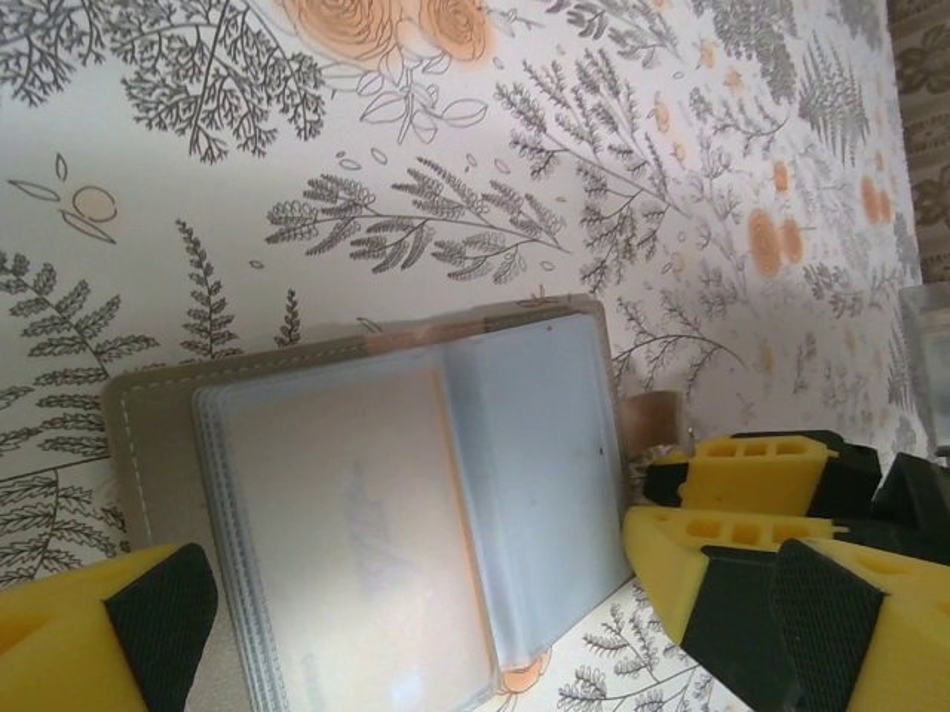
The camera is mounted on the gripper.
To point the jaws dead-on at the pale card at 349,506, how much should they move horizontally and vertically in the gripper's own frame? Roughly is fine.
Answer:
The gripper should go 0.03 m left and 0.02 m down.
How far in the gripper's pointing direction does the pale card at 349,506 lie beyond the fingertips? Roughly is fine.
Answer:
0.04 m or so.
